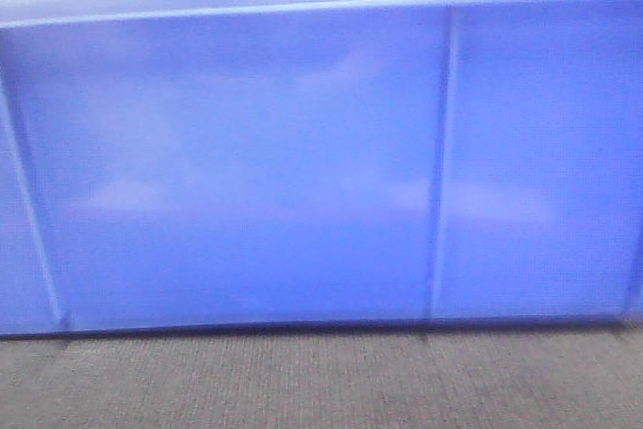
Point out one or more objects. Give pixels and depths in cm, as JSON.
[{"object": "large blue plastic bin", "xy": [422, 140], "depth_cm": 26.1}, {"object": "dark conveyor belt surface", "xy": [564, 417], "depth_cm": 25.5}]
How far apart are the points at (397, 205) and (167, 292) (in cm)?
12.5
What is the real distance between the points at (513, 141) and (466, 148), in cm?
2.1
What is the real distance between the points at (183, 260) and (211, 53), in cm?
10.2
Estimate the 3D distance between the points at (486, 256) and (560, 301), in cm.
4.8
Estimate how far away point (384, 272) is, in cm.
29.1
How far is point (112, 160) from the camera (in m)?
0.267
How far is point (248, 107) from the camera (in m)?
0.255
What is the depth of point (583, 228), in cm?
28.1
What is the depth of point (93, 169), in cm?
27.0
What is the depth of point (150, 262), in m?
0.290
